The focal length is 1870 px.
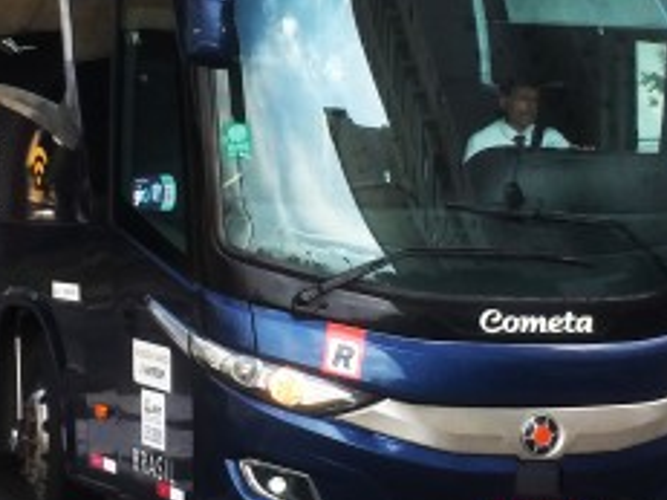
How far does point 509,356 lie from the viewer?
6.84 metres

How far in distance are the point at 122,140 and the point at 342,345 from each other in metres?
1.58

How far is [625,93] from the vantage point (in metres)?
7.47

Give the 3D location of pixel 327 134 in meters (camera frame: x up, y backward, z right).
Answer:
(0.43, -7.04, -0.02)

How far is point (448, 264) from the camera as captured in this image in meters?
6.88

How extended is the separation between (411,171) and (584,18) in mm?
1087

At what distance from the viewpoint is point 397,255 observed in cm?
686

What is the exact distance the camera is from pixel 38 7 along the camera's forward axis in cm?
887

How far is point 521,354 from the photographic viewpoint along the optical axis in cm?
686

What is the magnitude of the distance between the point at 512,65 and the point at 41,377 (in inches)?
120

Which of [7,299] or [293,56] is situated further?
[7,299]

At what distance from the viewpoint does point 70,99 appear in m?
8.39

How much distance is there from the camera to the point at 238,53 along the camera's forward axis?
7.03m

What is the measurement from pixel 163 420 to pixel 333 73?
152 centimetres

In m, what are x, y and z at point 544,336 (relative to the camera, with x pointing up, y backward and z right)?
(-0.32, -6.89, 0.77)

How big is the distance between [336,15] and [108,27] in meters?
1.22

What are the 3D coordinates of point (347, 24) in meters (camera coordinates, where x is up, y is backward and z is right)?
(0.87, -7.21, 0.06)

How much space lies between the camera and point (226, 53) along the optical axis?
658cm

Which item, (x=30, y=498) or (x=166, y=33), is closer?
(x=166, y=33)

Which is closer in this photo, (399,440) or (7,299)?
(399,440)

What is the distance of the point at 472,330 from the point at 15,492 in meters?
4.73
